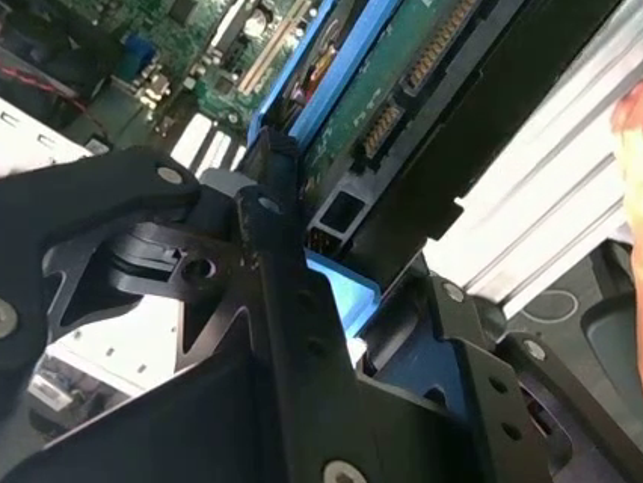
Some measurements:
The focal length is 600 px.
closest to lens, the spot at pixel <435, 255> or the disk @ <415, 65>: disk @ <415, 65>
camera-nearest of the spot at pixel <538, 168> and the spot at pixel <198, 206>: spot at pixel <198, 206>
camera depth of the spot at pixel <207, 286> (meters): 0.109
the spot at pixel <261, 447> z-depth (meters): 0.069
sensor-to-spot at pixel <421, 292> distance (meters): 0.127
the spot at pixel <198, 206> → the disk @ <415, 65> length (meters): 0.049
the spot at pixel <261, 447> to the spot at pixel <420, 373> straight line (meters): 0.048
